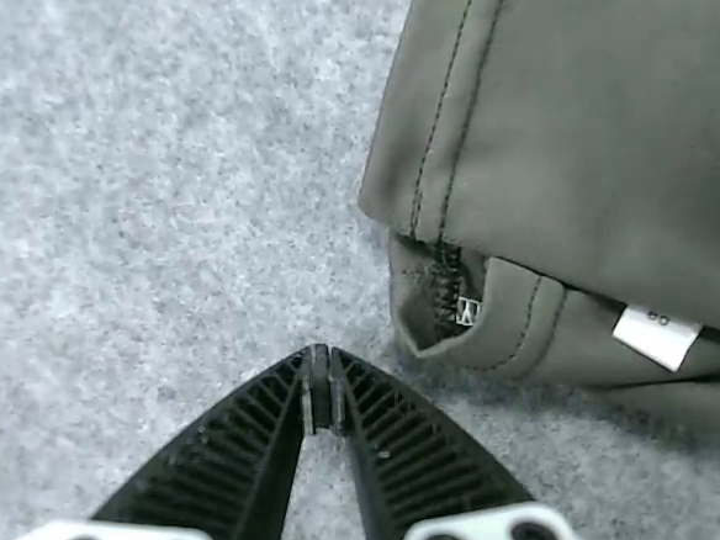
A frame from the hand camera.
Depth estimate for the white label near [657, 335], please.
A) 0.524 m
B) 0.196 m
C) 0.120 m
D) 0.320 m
C)
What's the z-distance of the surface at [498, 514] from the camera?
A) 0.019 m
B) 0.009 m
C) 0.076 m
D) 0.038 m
C)
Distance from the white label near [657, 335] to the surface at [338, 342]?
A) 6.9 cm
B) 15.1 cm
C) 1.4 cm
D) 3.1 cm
A)
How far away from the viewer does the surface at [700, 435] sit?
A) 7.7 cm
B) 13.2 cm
B)
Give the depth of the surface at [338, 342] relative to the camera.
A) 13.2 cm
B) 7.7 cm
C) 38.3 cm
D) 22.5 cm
A)
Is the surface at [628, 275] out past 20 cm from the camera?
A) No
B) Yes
A)
